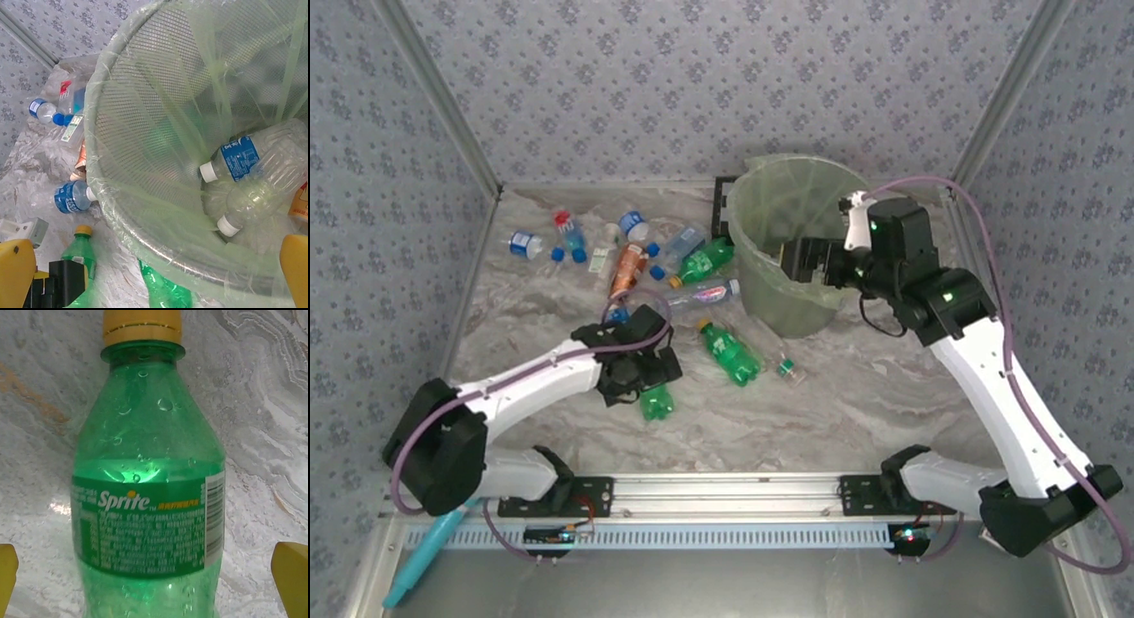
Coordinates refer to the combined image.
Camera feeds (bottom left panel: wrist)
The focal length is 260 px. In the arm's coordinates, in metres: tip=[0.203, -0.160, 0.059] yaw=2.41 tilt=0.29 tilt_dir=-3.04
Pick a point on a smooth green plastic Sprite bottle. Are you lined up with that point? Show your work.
Smooth green plastic Sprite bottle: pixel (149, 500)
Spot straight below the gripper: (143, 558)
Error right in the image ~ -0.001 m
Error up in the image ~ 0.028 m
Image right, in the arm's axes = (cos(yaw), sin(yaw)) = (cos(2.41), sin(2.41)) = (-0.744, 0.668)
Image up, in the arm's axes = (-sin(yaw), cos(yaw)) = (-0.668, -0.744)
Move = error right * image right + error up * image up = -0.001 * (-0.744, 0.668) + 0.028 * (-0.668, -0.744) = (-0.018, -0.021) m
Goal = tip + move = (0.203, -0.160) + (-0.018, -0.021) = (0.185, -0.181) m
Length of the move = sqrt((-0.018)**2 + (-0.021)**2) = 0.028 m
Lined up (within 0.02 m)? 0.028 >= 0.02, so no
